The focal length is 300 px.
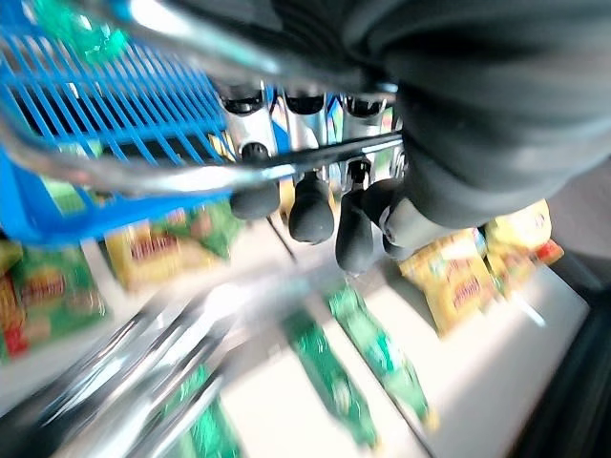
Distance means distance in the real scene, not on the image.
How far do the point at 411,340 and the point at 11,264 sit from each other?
670 mm

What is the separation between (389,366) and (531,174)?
43.1cm

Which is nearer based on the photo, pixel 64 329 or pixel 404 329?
pixel 64 329

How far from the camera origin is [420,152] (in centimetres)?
6.8

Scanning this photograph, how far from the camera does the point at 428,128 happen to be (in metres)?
0.061

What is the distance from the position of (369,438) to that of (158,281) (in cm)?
42.2

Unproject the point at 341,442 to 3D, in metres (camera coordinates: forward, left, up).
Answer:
(0.473, -0.046, -0.310)

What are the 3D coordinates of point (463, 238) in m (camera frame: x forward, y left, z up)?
(0.634, -0.320, 0.017)

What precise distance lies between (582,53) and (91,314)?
0.533m

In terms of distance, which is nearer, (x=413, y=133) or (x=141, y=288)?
(x=413, y=133)

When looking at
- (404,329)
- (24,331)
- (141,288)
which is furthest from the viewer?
(404,329)

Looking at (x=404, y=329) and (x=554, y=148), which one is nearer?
(x=554, y=148)

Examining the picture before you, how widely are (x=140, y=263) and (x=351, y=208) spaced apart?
42.9cm

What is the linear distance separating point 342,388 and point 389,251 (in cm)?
44.3

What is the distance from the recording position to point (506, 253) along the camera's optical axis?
0.683 metres

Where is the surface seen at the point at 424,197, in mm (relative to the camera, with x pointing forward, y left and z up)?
(77, -29, 12)

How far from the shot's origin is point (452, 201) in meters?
0.071

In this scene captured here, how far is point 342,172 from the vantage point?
0.134m

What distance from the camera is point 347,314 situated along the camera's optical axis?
47.4cm

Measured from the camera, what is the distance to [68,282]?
423mm

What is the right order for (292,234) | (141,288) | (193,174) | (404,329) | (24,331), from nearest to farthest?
1. (193,174)
2. (292,234)
3. (24,331)
4. (141,288)
5. (404,329)

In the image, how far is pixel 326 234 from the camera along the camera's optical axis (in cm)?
12.9

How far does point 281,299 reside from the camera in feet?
1.179
